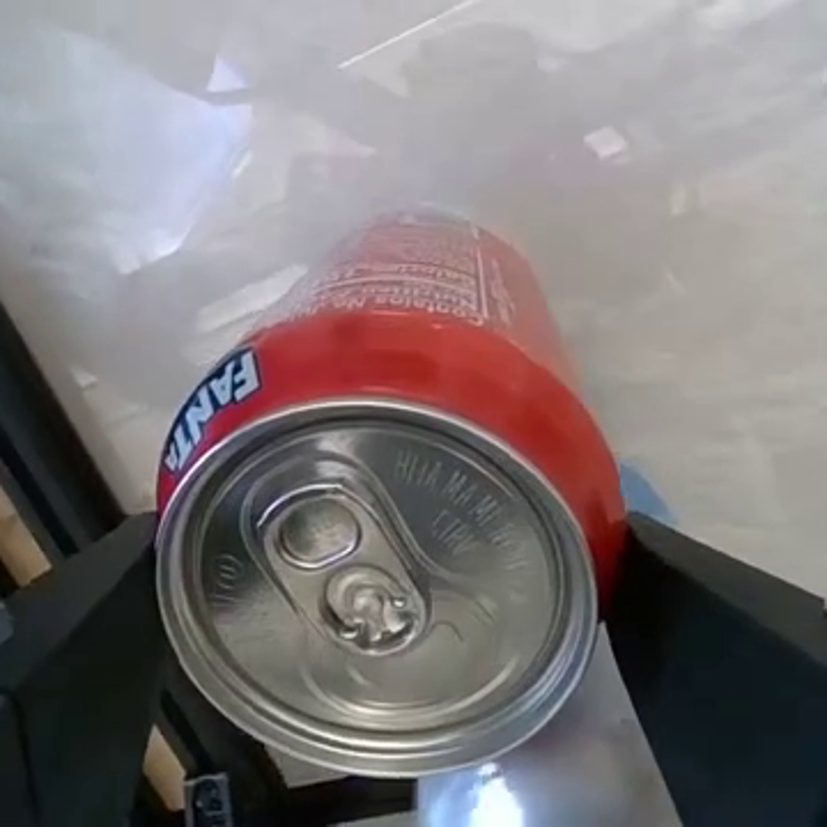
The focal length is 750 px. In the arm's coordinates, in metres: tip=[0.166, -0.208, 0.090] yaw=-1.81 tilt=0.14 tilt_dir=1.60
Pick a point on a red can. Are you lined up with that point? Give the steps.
Red can: pixel (382, 584)
Where the gripper would land: (400, 549)
Offset right in the picture ~ -0.001 m
Offset up in the picture ~ 0.008 m (as if seen from straight overhead; perspective puts the point's pixel below the landing spot)
Picture right, in the arm's axes = (cos(yaw), sin(yaw)) = (cos(-1.81), sin(-1.81)) = (-0.237, -0.972)
Picture up, in the arm's axes = (-sin(yaw), cos(yaw)) = (0.972, -0.237)
Move = offset right * picture right + offset up * picture up = -0.001 * (-0.237, -0.972) + 0.008 * (0.972, -0.237) = (0.008, -0.001) m
New position = tip + move = (0.166, -0.208) + (0.008, -0.001) = (0.174, -0.209) m
Length of the move = sqrt(0.008**2 + (-0.001)**2) = 0.008 m
Lined up (within 0.02 m)? 0.008 < 0.02, so yes
